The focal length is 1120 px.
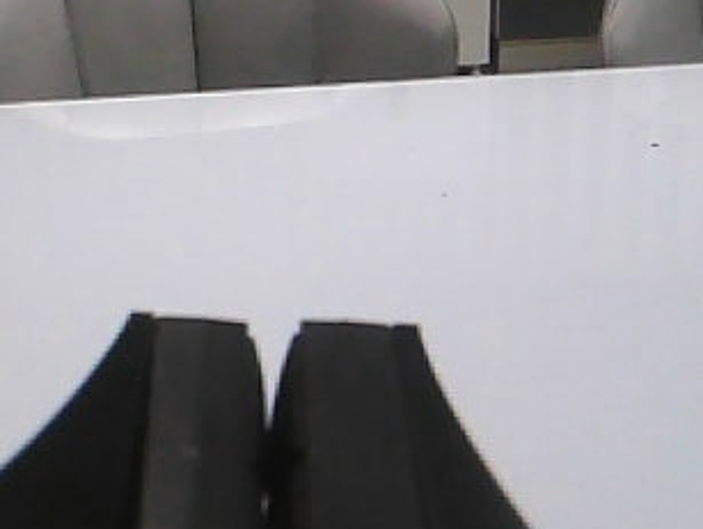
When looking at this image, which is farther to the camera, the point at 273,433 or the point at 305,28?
the point at 305,28

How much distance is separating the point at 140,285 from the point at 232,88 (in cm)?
61.8

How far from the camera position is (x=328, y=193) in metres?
0.710

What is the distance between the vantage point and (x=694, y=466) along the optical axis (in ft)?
1.470

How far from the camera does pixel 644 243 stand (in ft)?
2.064

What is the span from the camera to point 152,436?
9.6cm

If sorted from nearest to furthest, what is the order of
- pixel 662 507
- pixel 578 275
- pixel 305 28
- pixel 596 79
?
1. pixel 662 507
2. pixel 578 275
3. pixel 596 79
4. pixel 305 28

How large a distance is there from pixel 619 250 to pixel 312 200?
190 mm

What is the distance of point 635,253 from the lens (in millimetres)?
621

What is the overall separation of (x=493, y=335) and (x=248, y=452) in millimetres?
453

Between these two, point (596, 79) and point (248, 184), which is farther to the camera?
point (596, 79)

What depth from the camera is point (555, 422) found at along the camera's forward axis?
18.77 inches

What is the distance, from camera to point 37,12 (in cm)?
107.8

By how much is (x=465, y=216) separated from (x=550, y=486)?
0.257 meters

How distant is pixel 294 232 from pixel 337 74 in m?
0.527

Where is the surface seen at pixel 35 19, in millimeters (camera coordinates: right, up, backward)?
(-311, 240, -1074)

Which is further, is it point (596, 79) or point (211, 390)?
point (596, 79)

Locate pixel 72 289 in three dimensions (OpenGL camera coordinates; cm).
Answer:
(-14.9, -1.4, -59.7)

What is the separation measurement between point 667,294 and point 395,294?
13.4 centimetres

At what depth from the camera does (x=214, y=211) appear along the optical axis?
0.689m

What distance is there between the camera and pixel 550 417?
478 millimetres

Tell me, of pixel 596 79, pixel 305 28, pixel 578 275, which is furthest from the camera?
pixel 305 28

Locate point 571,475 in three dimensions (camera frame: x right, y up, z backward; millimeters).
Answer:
(82, -79, -444)
